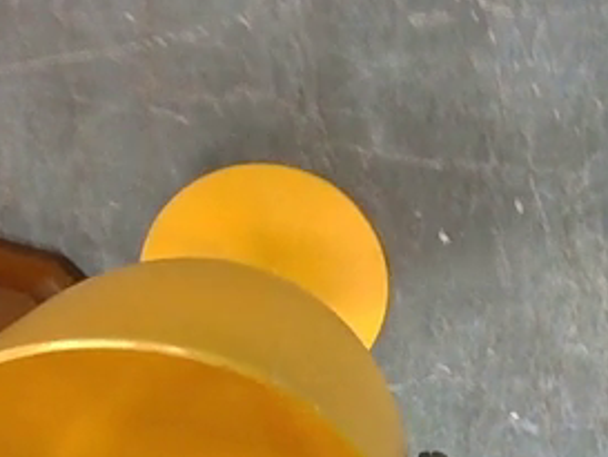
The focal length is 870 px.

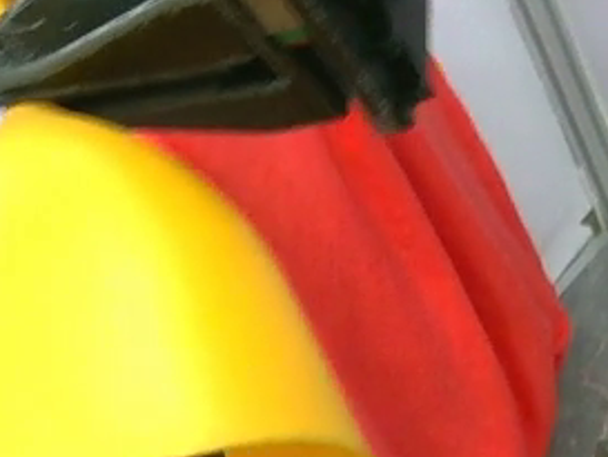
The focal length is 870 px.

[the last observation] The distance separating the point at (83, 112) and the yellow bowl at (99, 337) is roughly 83 millimeters.
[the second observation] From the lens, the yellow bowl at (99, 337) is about 147 millimeters away.
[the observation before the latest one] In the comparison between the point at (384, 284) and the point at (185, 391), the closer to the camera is the point at (185, 391).
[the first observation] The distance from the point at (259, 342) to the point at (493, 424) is 186 millimeters.
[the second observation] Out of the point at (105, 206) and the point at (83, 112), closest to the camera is the point at (105, 206).
